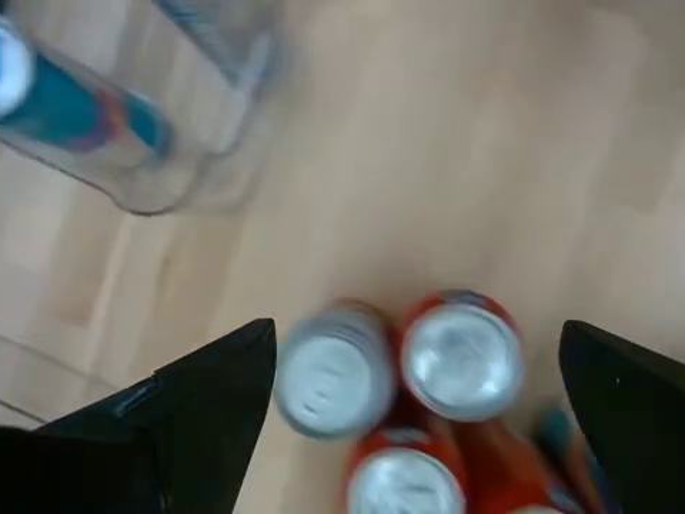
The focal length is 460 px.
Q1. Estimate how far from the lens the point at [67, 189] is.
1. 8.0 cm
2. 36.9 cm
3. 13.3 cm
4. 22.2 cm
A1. 2. 36.9 cm

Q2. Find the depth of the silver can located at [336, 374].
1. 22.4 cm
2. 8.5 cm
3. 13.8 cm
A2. 1. 22.4 cm

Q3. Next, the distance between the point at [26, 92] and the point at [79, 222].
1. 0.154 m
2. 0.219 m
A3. 1. 0.154 m

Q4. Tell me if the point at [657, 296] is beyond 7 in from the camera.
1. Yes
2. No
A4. 1. Yes

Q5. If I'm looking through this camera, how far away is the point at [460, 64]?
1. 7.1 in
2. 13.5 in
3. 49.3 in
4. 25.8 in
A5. 2. 13.5 in

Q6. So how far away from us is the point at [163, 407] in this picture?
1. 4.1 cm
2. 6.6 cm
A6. 2. 6.6 cm

